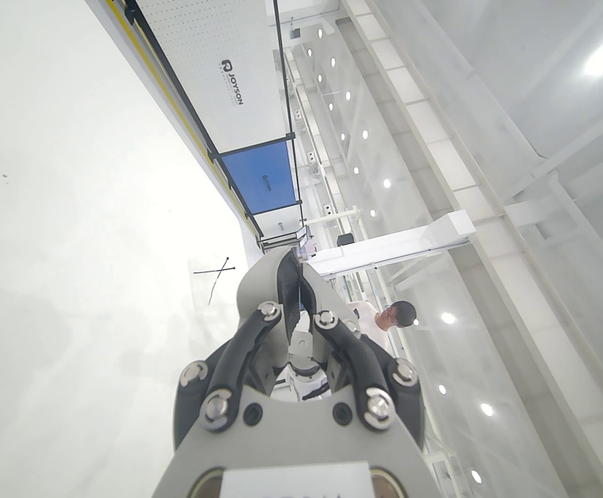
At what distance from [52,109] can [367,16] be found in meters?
6.40

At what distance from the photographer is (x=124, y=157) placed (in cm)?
25.9

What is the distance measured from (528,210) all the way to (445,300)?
166.6 centimetres

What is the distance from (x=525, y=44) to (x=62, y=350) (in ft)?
14.29

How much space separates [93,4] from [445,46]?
15.720 ft

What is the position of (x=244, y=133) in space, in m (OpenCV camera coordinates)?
(-0.463, -1.106, 1.932)

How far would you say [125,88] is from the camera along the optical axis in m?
0.29

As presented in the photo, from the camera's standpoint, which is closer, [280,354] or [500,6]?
[280,354]

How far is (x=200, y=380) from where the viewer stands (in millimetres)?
69

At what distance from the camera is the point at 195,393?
0.215ft

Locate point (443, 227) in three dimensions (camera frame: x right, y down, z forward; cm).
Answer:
(221.9, -39.7, 315.2)

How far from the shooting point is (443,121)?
3.69 metres

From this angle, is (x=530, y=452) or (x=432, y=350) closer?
(x=530, y=452)

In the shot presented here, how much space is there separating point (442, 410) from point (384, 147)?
203.43 inches

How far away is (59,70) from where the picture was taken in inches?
7.68

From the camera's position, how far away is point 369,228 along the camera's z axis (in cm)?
497.3

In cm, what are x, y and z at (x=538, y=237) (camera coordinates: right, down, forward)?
(307.8, -20.8, 265.8)

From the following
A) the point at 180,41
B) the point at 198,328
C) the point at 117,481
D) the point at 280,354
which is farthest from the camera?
the point at 180,41

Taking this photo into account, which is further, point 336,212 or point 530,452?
point 336,212

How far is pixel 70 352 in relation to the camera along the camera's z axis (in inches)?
6.18

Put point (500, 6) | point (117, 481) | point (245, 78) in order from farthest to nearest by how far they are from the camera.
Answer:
point (500, 6), point (245, 78), point (117, 481)

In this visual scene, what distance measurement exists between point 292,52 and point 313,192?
3820mm

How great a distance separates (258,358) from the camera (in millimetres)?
80
